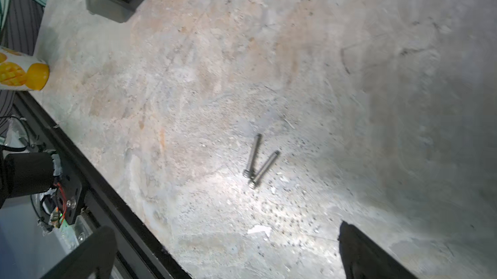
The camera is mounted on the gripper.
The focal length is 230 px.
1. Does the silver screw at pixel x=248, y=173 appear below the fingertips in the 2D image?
no
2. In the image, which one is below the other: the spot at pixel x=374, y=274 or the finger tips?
the spot at pixel x=374, y=274
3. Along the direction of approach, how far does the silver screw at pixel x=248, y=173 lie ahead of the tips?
0.092 meters
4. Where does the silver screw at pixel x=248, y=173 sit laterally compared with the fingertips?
right by 0.023 meters
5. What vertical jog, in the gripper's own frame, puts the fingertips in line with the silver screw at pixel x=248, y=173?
down by 0.046 meters
